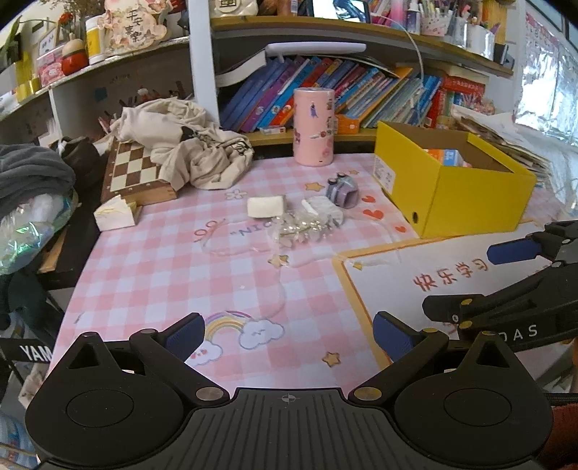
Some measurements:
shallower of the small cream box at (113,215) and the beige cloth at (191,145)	The small cream box
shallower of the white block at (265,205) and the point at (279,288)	The point at (279,288)
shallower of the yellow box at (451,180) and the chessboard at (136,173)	The yellow box
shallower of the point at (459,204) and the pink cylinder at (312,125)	The point at (459,204)
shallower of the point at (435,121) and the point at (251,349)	The point at (251,349)
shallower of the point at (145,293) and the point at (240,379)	The point at (240,379)
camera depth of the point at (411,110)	661 mm
